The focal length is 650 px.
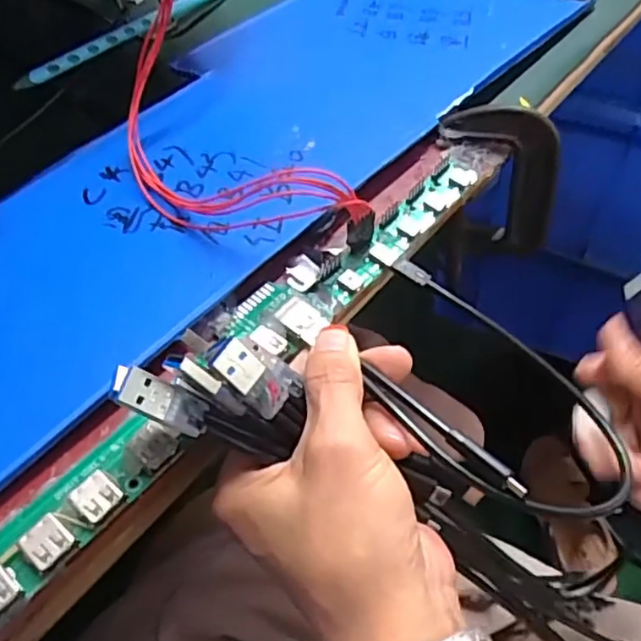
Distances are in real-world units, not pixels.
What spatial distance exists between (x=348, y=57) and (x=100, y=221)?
0.178m

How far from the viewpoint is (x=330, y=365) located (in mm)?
221

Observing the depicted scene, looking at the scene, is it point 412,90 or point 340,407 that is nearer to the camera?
point 340,407

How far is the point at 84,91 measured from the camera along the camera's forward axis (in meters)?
0.368

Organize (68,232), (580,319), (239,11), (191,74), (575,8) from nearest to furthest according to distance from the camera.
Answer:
(68,232) → (191,74) → (575,8) → (239,11) → (580,319)

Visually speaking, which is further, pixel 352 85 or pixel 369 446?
pixel 352 85

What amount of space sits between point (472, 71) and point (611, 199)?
0.292m

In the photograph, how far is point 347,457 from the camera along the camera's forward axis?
0.195 metres

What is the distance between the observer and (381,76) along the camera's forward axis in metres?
0.371

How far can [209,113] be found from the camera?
33.1cm

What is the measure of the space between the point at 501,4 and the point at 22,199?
302 mm

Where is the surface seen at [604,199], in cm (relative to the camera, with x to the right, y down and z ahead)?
(26.2, -11.2, 59.6)

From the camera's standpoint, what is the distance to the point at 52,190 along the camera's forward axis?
30.0 cm

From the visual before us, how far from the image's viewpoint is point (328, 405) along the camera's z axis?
0.208 m

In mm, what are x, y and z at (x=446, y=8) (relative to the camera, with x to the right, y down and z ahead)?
(76, -190, 393)

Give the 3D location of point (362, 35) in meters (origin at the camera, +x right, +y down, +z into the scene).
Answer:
(0.024, -0.166, 0.378)

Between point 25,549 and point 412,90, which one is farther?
point 412,90

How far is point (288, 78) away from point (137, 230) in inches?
5.58

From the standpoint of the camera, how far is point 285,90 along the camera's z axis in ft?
1.188

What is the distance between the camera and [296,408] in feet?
0.712

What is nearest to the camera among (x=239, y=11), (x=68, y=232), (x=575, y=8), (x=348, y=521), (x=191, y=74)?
(x=348, y=521)

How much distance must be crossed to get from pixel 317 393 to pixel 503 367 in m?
0.748

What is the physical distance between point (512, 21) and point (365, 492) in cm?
31.7
